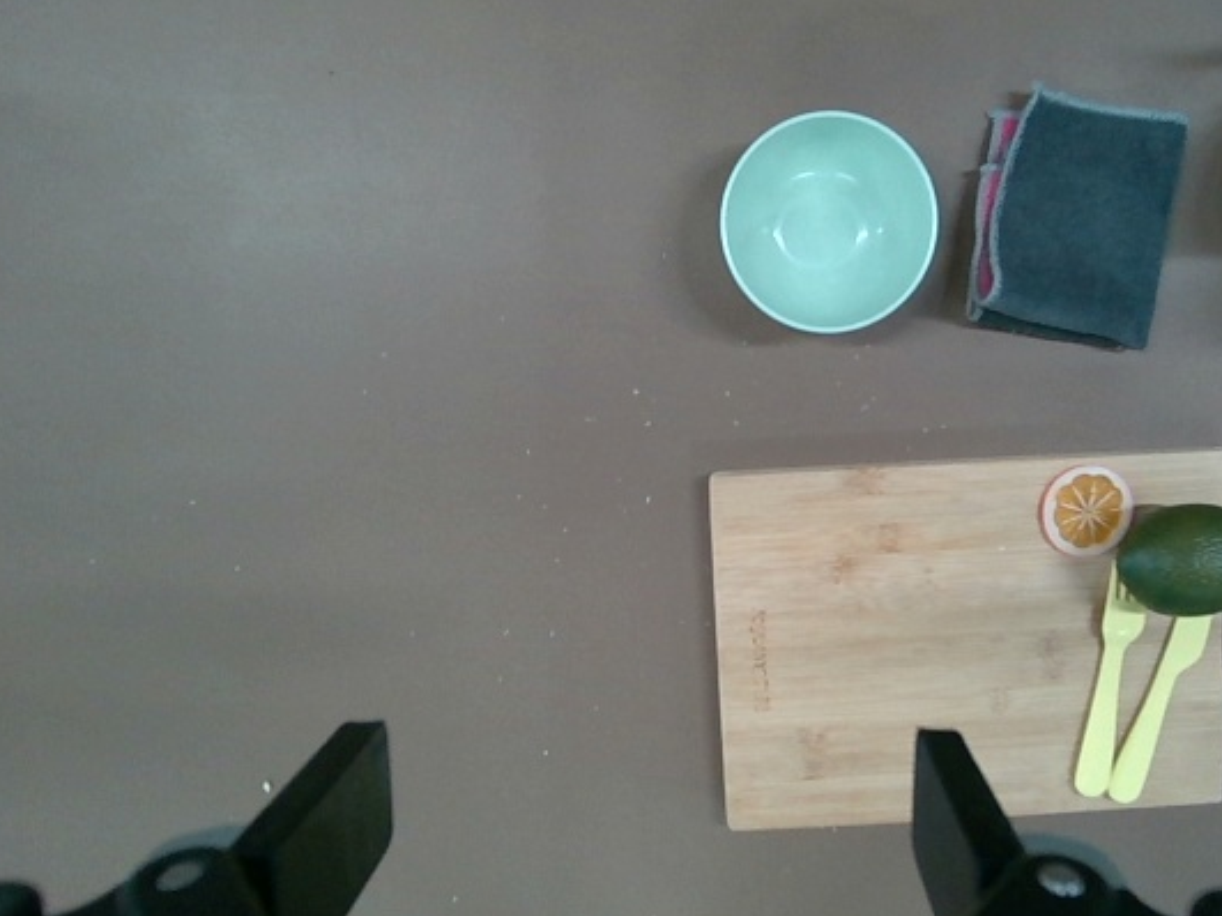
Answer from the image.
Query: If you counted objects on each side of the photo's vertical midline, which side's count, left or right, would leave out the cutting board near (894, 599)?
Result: left
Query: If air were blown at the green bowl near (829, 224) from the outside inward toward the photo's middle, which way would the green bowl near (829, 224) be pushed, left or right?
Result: left
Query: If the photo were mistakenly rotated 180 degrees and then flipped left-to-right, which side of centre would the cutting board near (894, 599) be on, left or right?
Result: right
